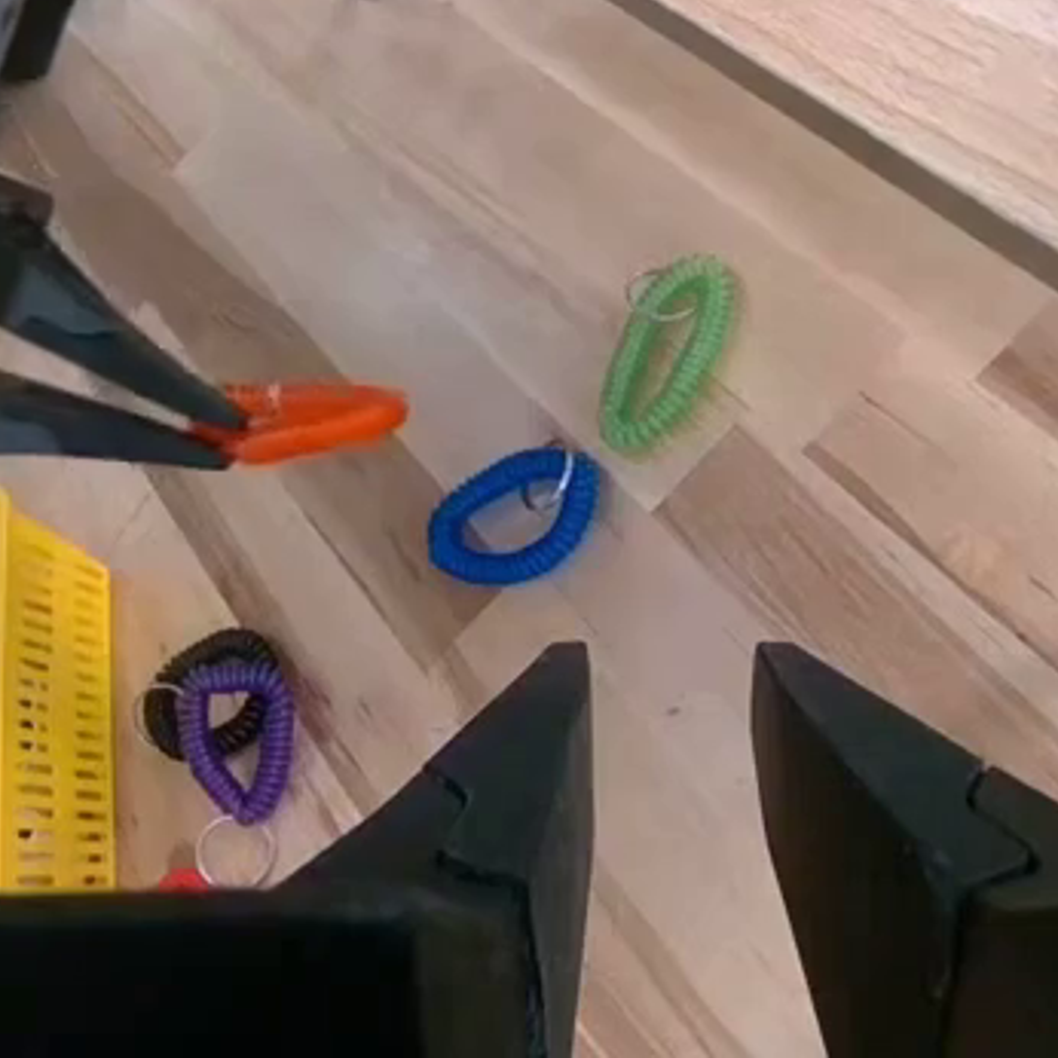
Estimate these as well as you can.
If the blue coil at (530, 466) were moved slightly rightward in the frame, would it get farther from the green coil at (692, 288) in the image?
no
A tight bounding box around the blue coil at (530, 466) must grow to also include the purple coil at (230, 677). Which side edge has to be pushed outward, the right or left one?
left
Seen from the camera, does reaching the purple coil at (230, 677) from its right put the hand between the green coil at (692, 288) and the purple coil at (230, 677)?
yes
If a horizontal line swept down the image from its top edge, which would it touch first, the green coil at (692, 288) or the purple coil at (230, 677)?
the green coil
When a scanner sweeps this picture from top to bottom, does it reach the blue coil at (530, 466) earlier than the green coil at (692, 288)?
no
